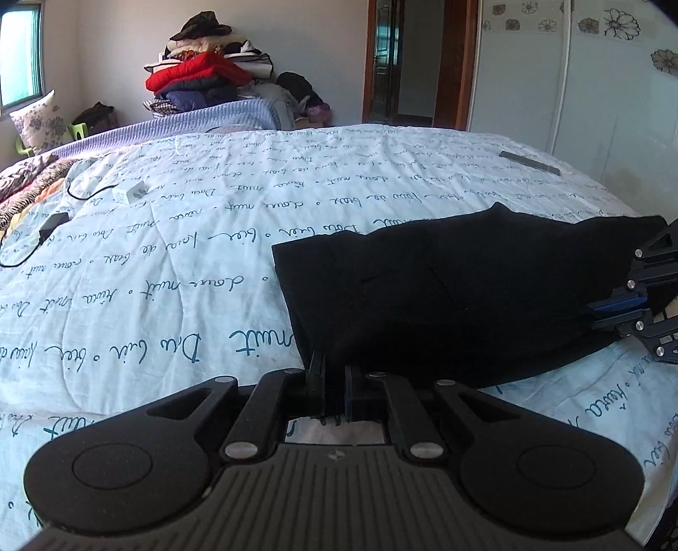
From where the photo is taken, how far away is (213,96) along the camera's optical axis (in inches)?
64.08

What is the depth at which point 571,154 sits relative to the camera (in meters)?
0.885

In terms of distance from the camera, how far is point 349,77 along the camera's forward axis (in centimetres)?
231.3

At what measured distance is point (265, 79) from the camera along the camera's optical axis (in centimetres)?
198.5

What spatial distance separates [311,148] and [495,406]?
1.919ft

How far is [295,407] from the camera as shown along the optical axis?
96 mm

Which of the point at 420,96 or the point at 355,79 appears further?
the point at 420,96

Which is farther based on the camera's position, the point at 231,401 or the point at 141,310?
the point at 141,310

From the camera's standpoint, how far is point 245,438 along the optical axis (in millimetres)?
63

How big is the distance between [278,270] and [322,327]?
77 millimetres

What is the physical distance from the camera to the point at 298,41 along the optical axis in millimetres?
2028

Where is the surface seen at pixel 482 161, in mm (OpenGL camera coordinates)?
(313, 261, -582)

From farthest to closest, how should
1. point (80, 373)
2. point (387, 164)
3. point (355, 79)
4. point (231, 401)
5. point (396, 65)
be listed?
point (396, 65) → point (355, 79) → point (387, 164) → point (80, 373) → point (231, 401)

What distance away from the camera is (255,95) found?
1903 millimetres

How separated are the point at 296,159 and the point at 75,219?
1.265 ft

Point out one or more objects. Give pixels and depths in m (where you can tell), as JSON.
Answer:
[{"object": "black pants", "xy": [457, 288]}, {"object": "bedspread", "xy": [169, 262], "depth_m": 0.268}]

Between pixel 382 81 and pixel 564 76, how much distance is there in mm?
3784

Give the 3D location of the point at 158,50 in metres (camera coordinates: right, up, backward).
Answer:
(-1.486, 1.969, -1.787)
